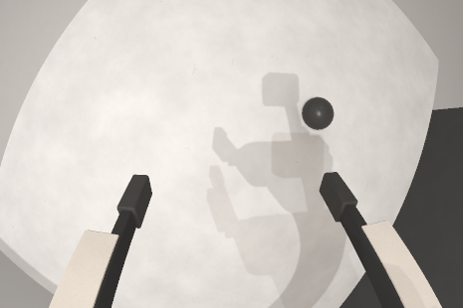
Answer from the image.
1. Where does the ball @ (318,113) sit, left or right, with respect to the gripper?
right
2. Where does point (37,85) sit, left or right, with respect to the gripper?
left
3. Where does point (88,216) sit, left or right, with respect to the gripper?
left
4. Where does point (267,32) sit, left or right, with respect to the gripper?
right
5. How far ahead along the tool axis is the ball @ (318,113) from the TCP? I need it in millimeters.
148
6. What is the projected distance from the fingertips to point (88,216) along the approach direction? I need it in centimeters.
9.2
